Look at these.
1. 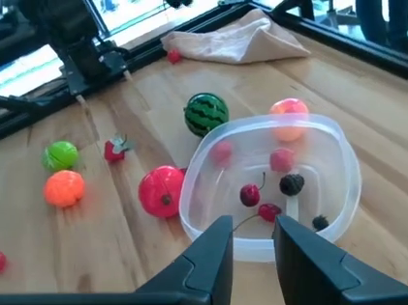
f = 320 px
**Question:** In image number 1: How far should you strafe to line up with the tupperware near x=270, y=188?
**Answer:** Right by 36 mm.

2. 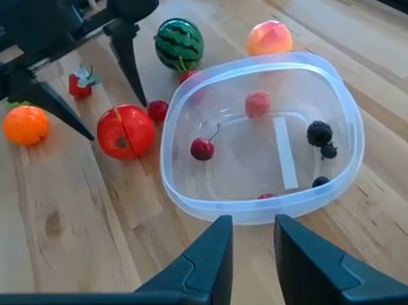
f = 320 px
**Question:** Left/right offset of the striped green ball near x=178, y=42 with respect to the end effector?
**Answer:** Left by 73 mm.

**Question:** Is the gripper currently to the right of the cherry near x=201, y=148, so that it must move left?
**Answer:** Yes.

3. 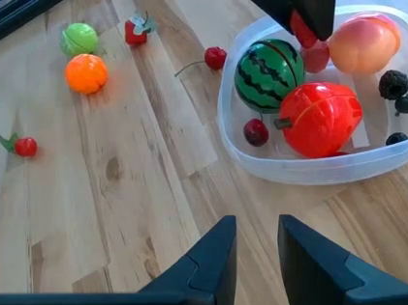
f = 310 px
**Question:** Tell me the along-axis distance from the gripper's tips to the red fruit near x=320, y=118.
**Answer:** 150 mm.

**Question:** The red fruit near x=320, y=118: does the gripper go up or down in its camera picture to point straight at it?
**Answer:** Up.

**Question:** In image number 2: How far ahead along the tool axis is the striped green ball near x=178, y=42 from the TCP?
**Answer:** 312 mm.

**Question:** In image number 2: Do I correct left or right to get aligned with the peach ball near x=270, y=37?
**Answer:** Right.

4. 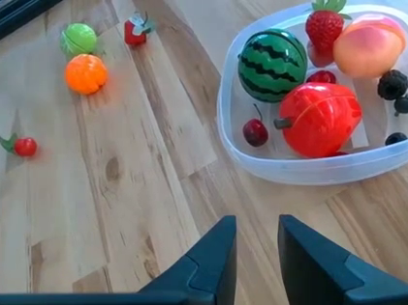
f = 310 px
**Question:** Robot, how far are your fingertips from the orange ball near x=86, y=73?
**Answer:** 395 mm.

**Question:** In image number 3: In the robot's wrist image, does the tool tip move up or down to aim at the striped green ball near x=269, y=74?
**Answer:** Up.

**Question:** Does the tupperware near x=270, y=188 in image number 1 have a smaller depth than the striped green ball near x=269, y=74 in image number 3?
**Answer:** No.

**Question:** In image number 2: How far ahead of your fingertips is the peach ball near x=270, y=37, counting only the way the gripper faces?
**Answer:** 300 mm.

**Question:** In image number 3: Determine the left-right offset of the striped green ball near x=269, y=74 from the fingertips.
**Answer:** Right by 23 mm.

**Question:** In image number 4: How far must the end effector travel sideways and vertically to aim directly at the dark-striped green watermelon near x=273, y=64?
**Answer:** Right by 26 mm, up by 51 mm.

